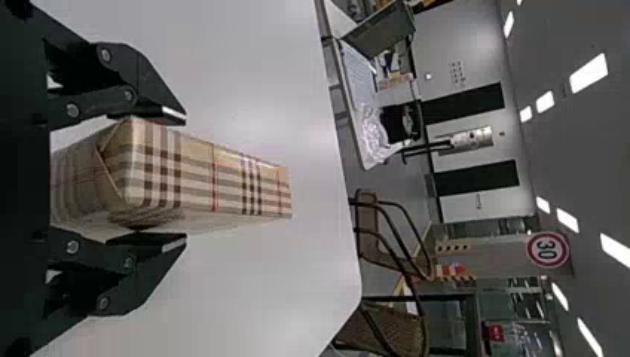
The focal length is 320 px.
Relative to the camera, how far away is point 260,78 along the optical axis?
1.361ft

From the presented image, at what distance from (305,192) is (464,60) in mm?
10432

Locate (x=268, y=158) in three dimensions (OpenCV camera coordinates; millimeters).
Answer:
(-65, -23, 402)

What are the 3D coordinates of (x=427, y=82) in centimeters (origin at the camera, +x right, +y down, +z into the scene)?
(328.4, -290.0, 987.4)

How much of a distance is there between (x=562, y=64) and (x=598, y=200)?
2.175 meters

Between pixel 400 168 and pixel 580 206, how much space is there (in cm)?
303.0

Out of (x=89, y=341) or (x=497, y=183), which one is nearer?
(x=89, y=341)

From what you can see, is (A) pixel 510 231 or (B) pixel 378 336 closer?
(B) pixel 378 336

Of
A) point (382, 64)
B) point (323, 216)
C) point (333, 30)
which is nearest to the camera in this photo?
point (323, 216)

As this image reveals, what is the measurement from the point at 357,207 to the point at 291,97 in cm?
136.0

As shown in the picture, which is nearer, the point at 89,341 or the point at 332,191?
the point at 89,341

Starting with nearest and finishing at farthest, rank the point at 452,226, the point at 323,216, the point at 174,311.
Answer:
the point at 174,311 → the point at 323,216 → the point at 452,226

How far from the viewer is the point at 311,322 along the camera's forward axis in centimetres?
42.9

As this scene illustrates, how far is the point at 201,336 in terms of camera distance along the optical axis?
0.279 meters

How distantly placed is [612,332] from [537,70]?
4.804 metres

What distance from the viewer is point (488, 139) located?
9312 millimetres

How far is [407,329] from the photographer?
1421 mm

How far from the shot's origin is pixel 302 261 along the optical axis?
436 mm

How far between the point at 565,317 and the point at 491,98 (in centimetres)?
593.4

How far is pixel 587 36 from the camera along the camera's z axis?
409.9 cm

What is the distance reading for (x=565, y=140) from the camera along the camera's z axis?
5559 millimetres

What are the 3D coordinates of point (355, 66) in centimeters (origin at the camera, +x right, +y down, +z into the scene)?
(13.3, -41.1, 119.5)

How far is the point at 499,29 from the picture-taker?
350.50 inches
